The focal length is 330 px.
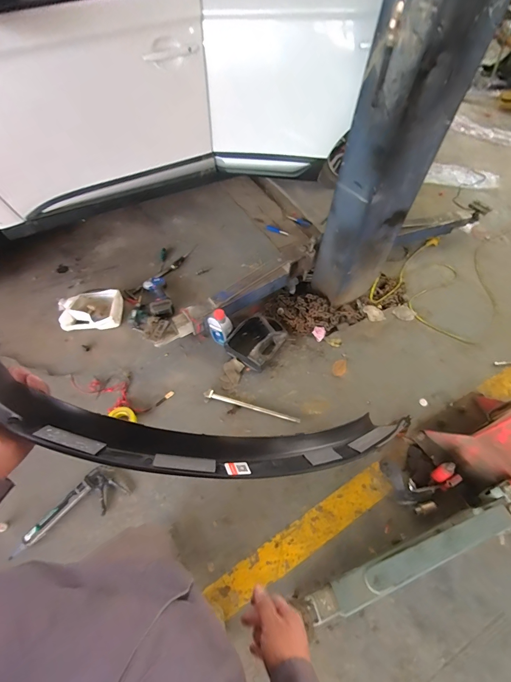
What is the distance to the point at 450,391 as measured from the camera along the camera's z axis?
1.560m

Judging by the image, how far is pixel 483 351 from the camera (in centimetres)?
172.3

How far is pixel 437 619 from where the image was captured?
3.602 feet

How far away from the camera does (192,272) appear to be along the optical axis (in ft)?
6.207

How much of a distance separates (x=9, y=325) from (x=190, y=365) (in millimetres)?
979

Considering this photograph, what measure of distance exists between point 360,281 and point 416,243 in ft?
2.074

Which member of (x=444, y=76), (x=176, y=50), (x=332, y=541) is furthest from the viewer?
(x=176, y=50)

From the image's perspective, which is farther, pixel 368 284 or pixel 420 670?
pixel 368 284

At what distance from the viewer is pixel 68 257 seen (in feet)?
6.119

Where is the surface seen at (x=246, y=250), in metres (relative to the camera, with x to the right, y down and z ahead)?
(-0.052, -0.538, 1.952)

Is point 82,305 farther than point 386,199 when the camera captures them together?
Yes

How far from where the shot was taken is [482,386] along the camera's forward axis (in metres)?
1.589

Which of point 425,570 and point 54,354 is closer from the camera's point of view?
point 425,570

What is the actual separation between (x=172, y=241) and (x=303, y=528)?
5.392ft

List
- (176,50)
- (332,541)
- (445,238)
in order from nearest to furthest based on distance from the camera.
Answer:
(332,541) → (176,50) → (445,238)

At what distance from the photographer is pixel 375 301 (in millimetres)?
1817

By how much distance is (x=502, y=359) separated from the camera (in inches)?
65.96

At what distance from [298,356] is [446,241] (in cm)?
137.2

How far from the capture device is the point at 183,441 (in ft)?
1.273

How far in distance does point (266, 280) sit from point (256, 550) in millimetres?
1189

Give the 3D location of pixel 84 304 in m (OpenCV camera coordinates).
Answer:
(-0.867, -0.184, 1.665)

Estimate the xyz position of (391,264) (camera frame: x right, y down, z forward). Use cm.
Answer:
(81.9, -46.3, 198.7)

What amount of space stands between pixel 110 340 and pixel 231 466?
1.422m
